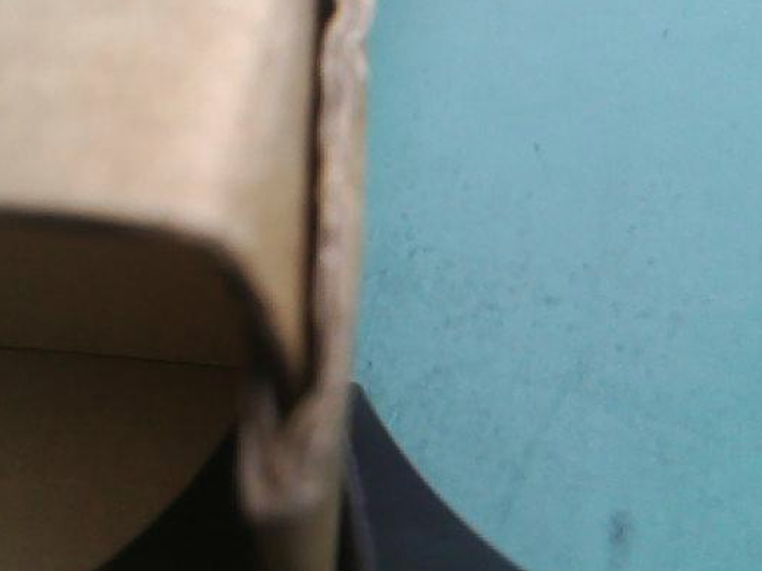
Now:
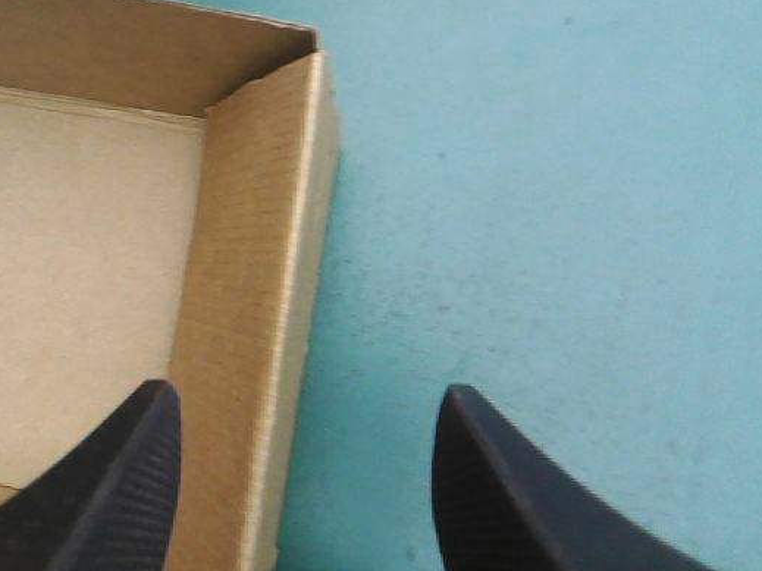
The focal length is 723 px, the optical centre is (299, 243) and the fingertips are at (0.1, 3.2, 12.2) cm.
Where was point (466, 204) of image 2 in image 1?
[570, 194]
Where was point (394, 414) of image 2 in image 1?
[492, 424]
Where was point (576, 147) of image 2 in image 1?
[693, 141]
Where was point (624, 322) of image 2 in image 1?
out of view
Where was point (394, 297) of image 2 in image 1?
[487, 288]
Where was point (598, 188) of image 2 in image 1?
[726, 179]
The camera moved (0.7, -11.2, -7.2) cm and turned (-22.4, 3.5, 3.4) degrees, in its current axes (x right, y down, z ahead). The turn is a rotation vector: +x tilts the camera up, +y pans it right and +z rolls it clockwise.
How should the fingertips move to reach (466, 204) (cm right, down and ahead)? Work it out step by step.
Match in image 1: (570, 194)
Lens distortion: small
Corrected for the turn = (570, 194) rotated by (22.4, -3.5, -3.4) degrees = (536, -126)
Disparity in y = -126 - 204 = -330 px
Pixels from centre = -126 - 243 = -369 px
Depth = (focal length * move down - pixels from centre * move ahead) / disparity = (723 * (-11.2) - (-369) * (-7.2)) / (-330) = (-8097.6 - 2656.8) / (-330) = -10754.4 / (-330) = 32.6 cm
Right of the camera = (x - centre x) * depth / focal length = (466 - 299) * 32.6 / 723 = 7.5 cm
Down from the camera = (y - centre y) * depth / focal length = (204 - 243) * 32.6 / 723 = -1.8 cm
Offset = (right, down, depth) - fingertips = (7.5, -1.8, 32.6) - (0.1, 3.2, 12.2) = (7.4, -5.0, 20.4) cm
Between the fingers? no
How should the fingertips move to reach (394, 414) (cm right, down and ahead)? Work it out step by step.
Match in image 1: (492, 424)
Lens distortion: small
Corrected for the turn = (492, 424) rotated by (22.4, -3.5, -3.4) degrees = (444, 126)
Disparity in y = 126 - 414 = -288 px
Pixels from centre = 126 - 243 = -117 px
Depth = (focal length * move down - pixels from centre * move ahead) / disparity = (723 * (-11.2) - (-117) * (-7.2)) / (-288) = (-8097.6 - 842.4) / (-288) = -8940 / (-288) = 31.0 cm
Right of the camera = (x - centre x) * depth / focal length = (394 - 299) * 31.0 / 723 = 4.1 cm
Down from the camera = (y - centre y) * depth / focal length = (414 - 243) * 31.0 / 723 = 7.3 cm
Offset = (right, down, depth) - fingertips = (4.1, 7.3, 31.0) - (0.1, 3.2, 12.2) = (4.0, 4.1, 18.8) cm
Between the fingers? no
